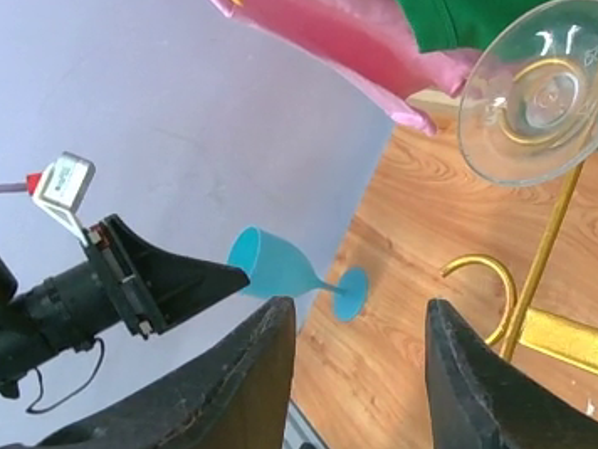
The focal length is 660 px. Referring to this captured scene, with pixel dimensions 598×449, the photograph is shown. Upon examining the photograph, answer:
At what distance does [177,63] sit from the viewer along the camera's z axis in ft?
2.819

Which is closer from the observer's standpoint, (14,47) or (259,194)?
(14,47)

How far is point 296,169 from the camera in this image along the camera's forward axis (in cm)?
96.6

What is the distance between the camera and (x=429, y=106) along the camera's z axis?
542 mm

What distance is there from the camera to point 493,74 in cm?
22.8

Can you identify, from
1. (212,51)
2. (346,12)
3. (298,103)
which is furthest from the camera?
(298,103)

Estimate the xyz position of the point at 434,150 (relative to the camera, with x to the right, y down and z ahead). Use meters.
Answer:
(0.175, -0.096, 0.831)

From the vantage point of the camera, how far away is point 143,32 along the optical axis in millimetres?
835

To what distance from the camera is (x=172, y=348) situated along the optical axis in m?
0.976

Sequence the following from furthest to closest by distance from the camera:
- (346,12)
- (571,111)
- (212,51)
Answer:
(212,51), (346,12), (571,111)

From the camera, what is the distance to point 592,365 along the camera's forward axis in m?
0.172

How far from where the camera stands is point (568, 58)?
0.206m

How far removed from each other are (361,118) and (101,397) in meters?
0.546

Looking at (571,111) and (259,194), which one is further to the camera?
(259,194)

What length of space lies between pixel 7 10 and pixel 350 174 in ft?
1.600

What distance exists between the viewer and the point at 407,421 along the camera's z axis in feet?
2.329

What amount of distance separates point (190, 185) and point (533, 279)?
0.751 m

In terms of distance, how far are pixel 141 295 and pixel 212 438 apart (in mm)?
455

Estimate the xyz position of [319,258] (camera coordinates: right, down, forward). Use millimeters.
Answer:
(35, 52, 1024)

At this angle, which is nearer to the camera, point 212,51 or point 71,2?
point 71,2

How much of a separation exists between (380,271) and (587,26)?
657 millimetres

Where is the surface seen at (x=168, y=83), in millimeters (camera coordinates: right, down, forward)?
(-163, -180, 864)

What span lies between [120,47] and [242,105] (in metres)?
0.169
